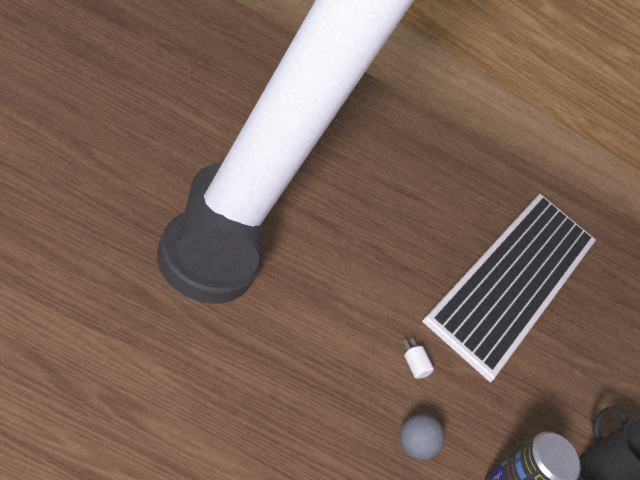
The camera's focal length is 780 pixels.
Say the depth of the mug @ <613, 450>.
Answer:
Its depth is about 102.7 centimeters.
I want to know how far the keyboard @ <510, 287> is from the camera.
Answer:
123.7 centimeters from the camera.
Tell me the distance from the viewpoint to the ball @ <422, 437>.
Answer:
It's 95.5 centimeters away.
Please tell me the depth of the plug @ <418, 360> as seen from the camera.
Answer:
Maybe 106.2 centimeters.
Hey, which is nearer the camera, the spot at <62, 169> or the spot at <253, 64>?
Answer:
It's the spot at <62, 169>.
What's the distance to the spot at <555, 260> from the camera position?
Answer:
131.6 centimeters, roughly.
